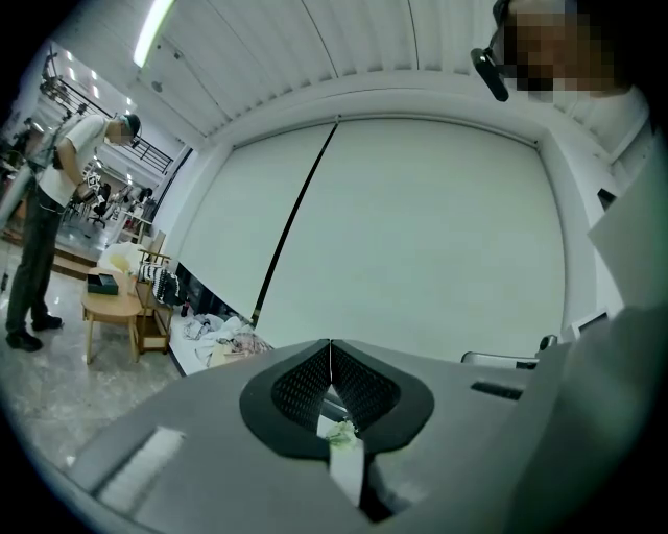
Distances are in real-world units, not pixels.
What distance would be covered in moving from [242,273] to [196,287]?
3.035 ft

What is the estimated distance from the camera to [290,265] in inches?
37.23

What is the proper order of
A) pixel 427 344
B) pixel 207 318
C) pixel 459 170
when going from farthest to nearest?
pixel 207 318, pixel 459 170, pixel 427 344

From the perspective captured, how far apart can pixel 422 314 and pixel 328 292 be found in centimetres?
47.2

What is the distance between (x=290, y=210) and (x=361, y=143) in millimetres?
754

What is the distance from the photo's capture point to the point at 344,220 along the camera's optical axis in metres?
0.897

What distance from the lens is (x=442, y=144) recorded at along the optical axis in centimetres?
80.9

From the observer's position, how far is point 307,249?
36.72 inches

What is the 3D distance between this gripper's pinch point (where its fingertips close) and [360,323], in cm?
66.8

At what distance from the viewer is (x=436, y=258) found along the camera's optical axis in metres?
0.678

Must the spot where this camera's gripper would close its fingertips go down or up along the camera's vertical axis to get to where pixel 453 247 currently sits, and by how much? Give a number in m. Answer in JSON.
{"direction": "up", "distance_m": 0.135}

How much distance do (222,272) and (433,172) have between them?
1694 mm

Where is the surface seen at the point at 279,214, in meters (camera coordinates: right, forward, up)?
(-0.398, 1.091, 0.367)

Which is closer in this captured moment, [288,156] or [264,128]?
[288,156]

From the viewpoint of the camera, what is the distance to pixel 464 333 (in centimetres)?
55.1

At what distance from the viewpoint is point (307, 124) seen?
1.308 metres

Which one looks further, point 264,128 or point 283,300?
point 264,128

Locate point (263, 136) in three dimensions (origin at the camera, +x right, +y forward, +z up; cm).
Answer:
(-88.9, 157.6, 163.3)

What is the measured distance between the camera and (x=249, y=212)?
4.024 ft

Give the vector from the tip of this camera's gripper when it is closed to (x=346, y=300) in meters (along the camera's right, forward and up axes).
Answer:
(0.054, 0.669, -0.131)

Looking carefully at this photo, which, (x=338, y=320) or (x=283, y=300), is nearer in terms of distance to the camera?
(x=338, y=320)

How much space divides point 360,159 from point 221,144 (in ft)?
7.365

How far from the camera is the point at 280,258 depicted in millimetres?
988

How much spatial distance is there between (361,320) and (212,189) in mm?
2390

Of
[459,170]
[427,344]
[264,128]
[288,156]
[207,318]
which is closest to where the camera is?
[427,344]

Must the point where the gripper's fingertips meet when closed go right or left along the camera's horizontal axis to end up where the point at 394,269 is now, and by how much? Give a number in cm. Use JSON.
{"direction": "right", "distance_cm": 28.5}

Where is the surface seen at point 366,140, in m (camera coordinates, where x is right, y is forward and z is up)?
(0.257, 1.019, 0.961)
